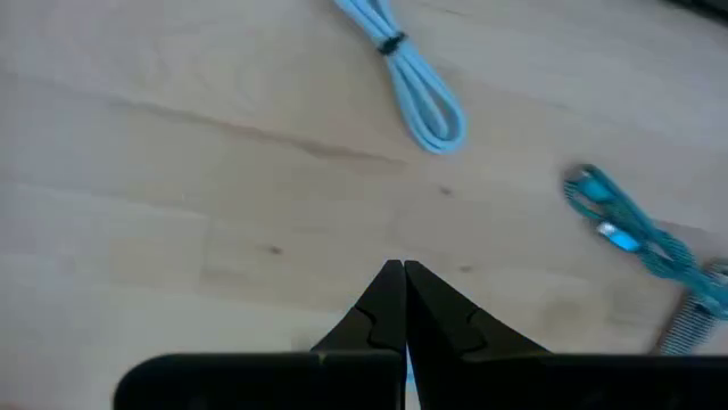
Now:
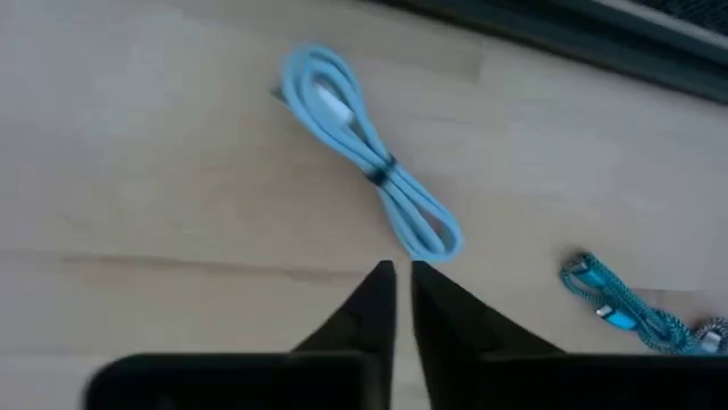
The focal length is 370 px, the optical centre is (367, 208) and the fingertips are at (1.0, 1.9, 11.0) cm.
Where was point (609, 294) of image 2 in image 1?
[613, 211]
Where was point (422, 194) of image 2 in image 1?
[429, 72]
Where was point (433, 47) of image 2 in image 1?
out of view
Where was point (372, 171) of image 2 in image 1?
[383, 37]
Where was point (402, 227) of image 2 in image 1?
[409, 106]
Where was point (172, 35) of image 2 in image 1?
out of view
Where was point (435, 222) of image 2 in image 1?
[441, 103]
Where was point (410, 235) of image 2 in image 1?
[416, 115]
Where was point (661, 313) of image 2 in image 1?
[667, 235]
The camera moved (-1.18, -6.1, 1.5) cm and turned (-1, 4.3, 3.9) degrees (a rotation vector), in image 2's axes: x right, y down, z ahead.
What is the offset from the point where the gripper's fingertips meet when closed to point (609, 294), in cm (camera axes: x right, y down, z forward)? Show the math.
Match in image 1: (613, 211)
Lens distortion: small
With the camera's turn undone = (613, 211) rotated by (1, -4.3, -3.9) degrees = (574, 189)
Shift in y = 189 - 294 = -105 px
Pixels from centre = 189 - 208 = -19 px
Depth = (focal length * move down - pixels from centre * move ahead) / shift = (370 * (-6.1) - (-19) * 1.5) / (-105) = (-2257 - (-28.5)) / (-105) = -2228.5 / (-105) = 21.2 cm
Right of the camera ~ 14.1 cm
Down from the camera ~ 5.0 cm
From the fingertips = (right, down, depth) - fingertips = (14.1, 5.0, 21.2) - (1.0, 1.9, 11.0) = (13.1, 3.1, 10.2) cm
Between the fingers? no
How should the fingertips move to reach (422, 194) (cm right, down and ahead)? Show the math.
Match in image 1: (429, 72)
Lens distortion: small
With the camera's turn undone = (429, 72) rotated by (1, -4.3, -3.9) degrees = (392, 63)
Shift in y = 63 - 194 = -131 px
Pixels from centre = 63 - 208 = -145 px
Depth = (focal length * move down - pixels from centre * move ahead) / shift = (370 * (-6.1) - (-145) * 1.5) / (-131) = (-2257 - (-217.5)) / (-131) = -2039.5 / (-131) = 15.6 cm
Right of the camera = (x - centre x) * depth / focal length = (422 - 367) * 15.6 / 370 = 2.3 cm
Down from the camera = (y - centre y) * depth / focal length = (194 - 208) * 15.6 / 370 = -0.6 cm
From the fingertips = (right, down, depth) - fingertips = (2.3, -0.6, 15.6) - (1.0, 1.9, 11.0) = (1.3, -2.5, 4.6) cm
Between the fingers? no
